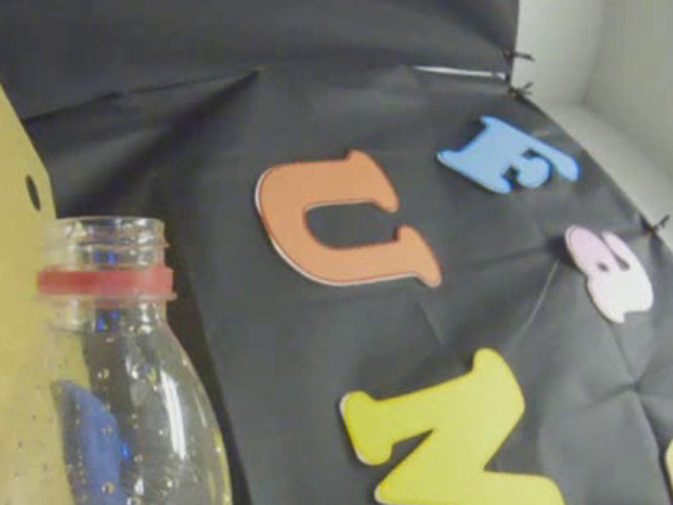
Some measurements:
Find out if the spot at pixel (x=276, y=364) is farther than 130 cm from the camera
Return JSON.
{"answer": false}
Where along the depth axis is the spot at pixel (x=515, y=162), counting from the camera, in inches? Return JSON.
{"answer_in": 52.9}
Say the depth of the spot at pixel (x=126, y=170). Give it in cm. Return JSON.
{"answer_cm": 98.4}
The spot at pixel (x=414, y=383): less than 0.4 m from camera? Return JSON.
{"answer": false}
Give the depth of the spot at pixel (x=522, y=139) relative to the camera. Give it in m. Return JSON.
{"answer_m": 1.462}
